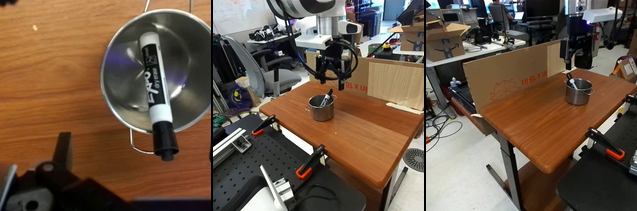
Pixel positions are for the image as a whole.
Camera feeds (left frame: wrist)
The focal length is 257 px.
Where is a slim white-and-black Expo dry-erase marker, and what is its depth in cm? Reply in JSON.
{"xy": [156, 75], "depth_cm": 22.7}
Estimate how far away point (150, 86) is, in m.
0.23
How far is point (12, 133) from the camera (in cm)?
29.5
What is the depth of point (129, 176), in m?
0.31
